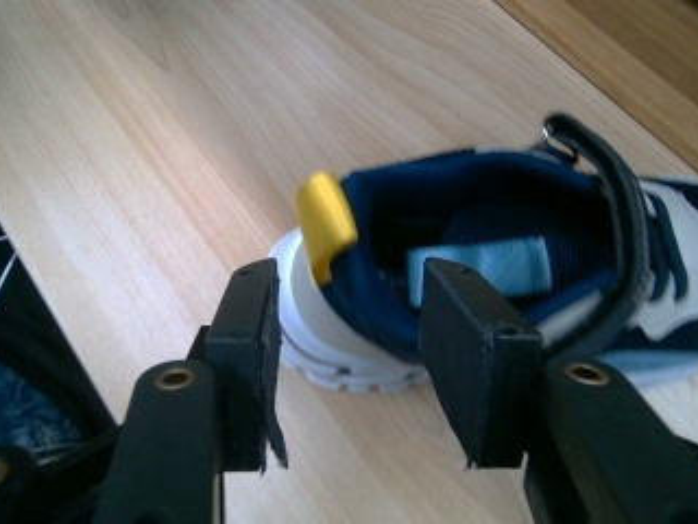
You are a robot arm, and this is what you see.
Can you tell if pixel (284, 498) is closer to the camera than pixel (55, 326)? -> Yes.
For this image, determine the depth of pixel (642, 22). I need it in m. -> 0.282 m.
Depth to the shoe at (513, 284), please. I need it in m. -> 0.171 m.
